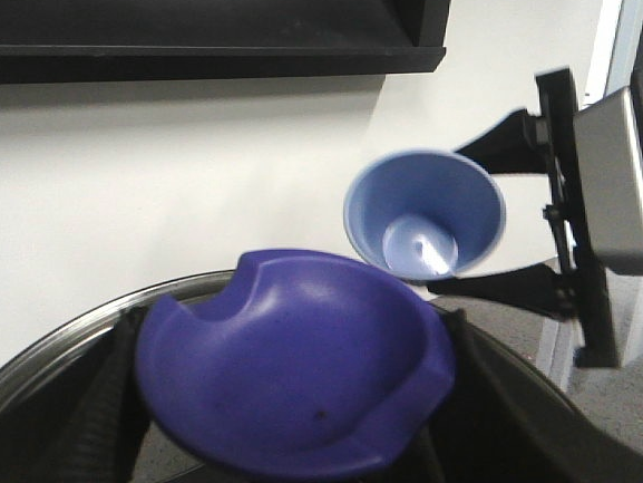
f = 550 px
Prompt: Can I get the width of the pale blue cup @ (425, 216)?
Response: 0.088 metres

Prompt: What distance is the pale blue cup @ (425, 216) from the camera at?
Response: 0.348 metres

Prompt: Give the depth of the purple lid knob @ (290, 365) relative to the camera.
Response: 0.101 metres

